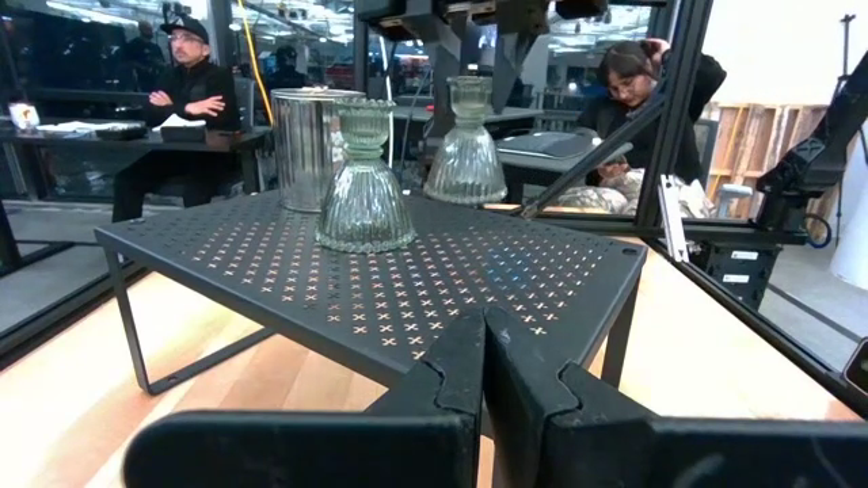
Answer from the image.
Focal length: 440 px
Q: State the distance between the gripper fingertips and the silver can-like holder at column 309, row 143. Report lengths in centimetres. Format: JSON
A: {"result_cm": 27.6}
